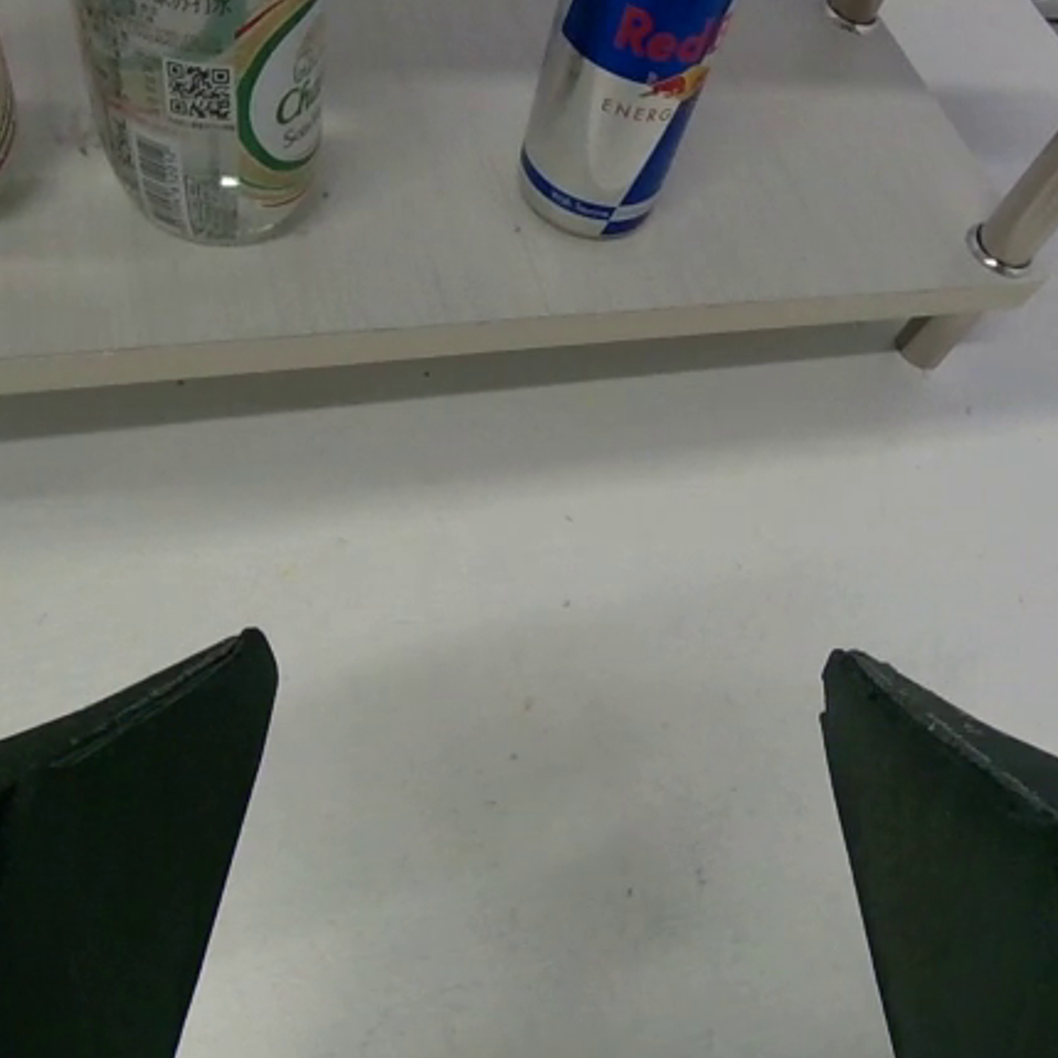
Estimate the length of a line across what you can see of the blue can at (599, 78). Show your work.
Physical size ≈ 5.0 cm
Edges: (543, 64), (696, 103)
Apparent size = sqrt((696 - 543)^2 + (103 - 64)^2) = 158 px
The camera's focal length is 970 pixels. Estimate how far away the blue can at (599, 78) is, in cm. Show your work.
Distance from the camera = focal length * physical size / apparent size = 970 * 5.0 / 158 = 30.7 cm
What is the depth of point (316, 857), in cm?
28.6
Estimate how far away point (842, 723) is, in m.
0.139
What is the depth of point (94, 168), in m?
0.305
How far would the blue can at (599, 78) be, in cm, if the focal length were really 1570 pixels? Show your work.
Distance from the camera = focal length * physical size / apparent size = 1570 * 5.0 / 158 = 49.7 cm
